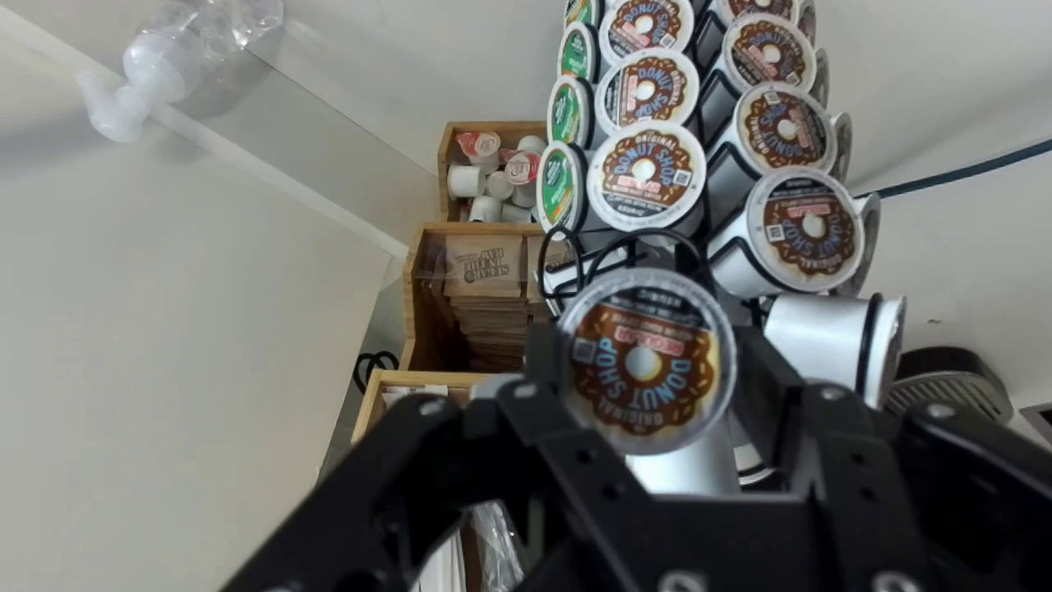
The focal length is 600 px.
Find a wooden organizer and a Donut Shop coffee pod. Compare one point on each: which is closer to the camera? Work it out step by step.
Wooden organizer: at (513, 130), depth: about 57.0 cm
Donut Shop coffee pod: at (644, 327), depth: about 16.1 cm
Comparison: 16.1 < 57.0
Closer: Donut Shop coffee pod
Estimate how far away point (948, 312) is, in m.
0.700
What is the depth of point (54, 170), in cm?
42.0
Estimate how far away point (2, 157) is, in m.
0.401
